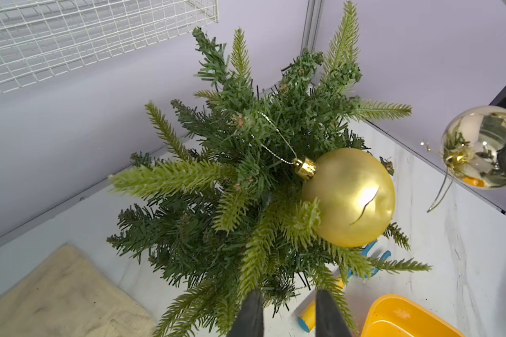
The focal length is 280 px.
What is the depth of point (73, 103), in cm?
44.6
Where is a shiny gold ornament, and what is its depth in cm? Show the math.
Position in the image: (476, 148)
Opposite edges: (478, 187), (480, 106)
Span in pixels = √((480 - 478)² + (187 - 106)²) = 81 px
Real span ≈ 5.8 cm
Distance from the camera = focal length · real span / span in pixels = 280 · 5.8 / 81 = 20.0 cm
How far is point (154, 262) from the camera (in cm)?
23.6
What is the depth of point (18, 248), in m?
0.442
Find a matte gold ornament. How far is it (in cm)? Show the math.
Position in the image: (350, 195)
Opposite edges: (320, 210), (391, 178)
Span in pixels = √((391 - 320)² + (210 - 178)²) = 78 px
Real span ≈ 4.6 cm
Distance from the camera = focal length · real span / span in pixels = 280 · 4.6 / 78 = 16.5 cm
